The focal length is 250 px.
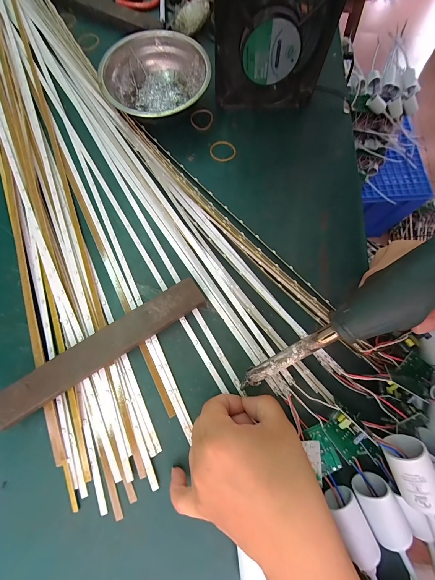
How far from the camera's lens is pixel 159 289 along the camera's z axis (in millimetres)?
263

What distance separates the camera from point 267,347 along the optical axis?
0.234m

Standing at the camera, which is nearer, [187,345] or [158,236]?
[187,345]

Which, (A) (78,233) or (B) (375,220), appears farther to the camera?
(B) (375,220)

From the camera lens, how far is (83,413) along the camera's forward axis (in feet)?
0.761

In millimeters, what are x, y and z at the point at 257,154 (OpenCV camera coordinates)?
(51, -172, 314)

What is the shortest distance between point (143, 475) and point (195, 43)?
1.537 feet

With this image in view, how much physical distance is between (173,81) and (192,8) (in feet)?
0.323

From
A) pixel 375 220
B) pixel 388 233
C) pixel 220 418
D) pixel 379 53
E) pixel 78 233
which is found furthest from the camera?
pixel 388 233

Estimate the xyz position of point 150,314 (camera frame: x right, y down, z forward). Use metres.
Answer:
(-0.064, 0.023, 0.237)

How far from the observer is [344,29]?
2.855 ft

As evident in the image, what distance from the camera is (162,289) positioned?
0.262 metres

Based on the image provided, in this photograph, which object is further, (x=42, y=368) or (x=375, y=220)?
(x=375, y=220)

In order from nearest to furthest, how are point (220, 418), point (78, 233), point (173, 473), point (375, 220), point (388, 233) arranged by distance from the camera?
1. point (220, 418)
2. point (173, 473)
3. point (78, 233)
4. point (375, 220)
5. point (388, 233)

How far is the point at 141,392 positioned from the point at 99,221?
0.192 meters

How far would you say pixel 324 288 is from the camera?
0.855ft

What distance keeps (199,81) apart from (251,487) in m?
0.409

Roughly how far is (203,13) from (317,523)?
549mm

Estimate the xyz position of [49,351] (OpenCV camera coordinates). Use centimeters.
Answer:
(-16.5, 6.1, 24.3)

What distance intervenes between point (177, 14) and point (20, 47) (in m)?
0.217

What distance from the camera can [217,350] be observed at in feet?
0.813

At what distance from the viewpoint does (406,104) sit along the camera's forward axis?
657mm

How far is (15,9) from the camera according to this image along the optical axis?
348 mm
